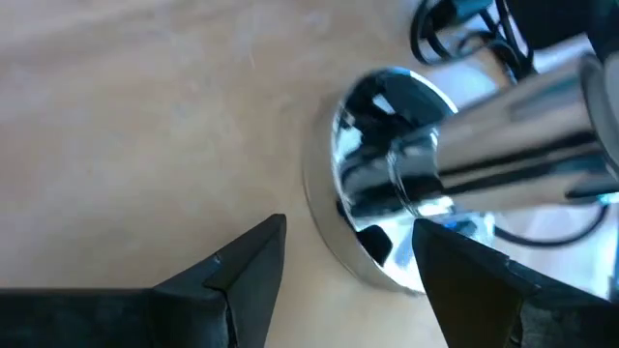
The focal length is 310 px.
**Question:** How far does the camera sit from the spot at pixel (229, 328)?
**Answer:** 6.1 centimetres

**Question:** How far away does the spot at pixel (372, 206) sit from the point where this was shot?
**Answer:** 13.2 centimetres

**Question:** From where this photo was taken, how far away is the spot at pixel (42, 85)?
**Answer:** 9.0 centimetres

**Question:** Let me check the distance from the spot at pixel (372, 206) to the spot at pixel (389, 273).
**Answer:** 2.9 centimetres

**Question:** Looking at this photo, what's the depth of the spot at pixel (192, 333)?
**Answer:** 4.7 centimetres

